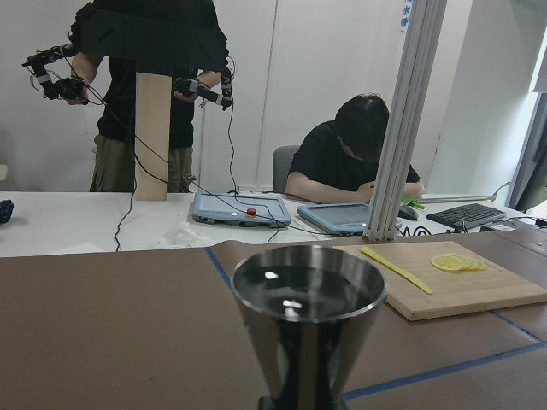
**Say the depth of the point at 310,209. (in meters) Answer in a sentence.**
The distance between the lens and the point at 310,209 is 1.33 m.

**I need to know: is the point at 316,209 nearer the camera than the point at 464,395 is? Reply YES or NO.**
NO

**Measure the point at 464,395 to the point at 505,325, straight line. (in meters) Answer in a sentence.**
The distance from the point at 464,395 to the point at 505,325 is 0.22 m.

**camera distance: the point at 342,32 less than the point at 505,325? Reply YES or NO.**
NO

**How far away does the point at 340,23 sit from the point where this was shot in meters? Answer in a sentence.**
The estimated depth of the point at 340,23 from the camera is 2.78 m.

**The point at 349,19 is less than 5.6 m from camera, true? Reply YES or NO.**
YES

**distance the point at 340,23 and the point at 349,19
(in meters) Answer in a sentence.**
The point at 349,19 lies at a distance from the point at 340,23 of about 0.07 m.

